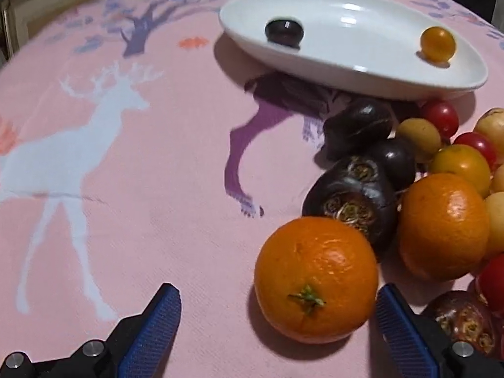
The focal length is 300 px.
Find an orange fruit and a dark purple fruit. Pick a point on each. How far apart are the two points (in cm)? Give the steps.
Orange fruit: at (315, 268), depth ≈ 9.0 cm
Dark purple fruit: at (459, 312), depth ≈ 9.8 cm
Difference across the image ≈ 6.4 cm
Depth difference = 9.8 − 9.0 = 0.8 cm
Straight-line distance = √(difference across the image² + depth difference²) = √(6.4² + 0.8²) = 6.4 cm
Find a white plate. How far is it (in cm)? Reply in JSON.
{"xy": [361, 40], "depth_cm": 26.4}
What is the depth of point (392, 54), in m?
0.248
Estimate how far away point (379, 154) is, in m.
0.141
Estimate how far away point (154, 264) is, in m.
0.127
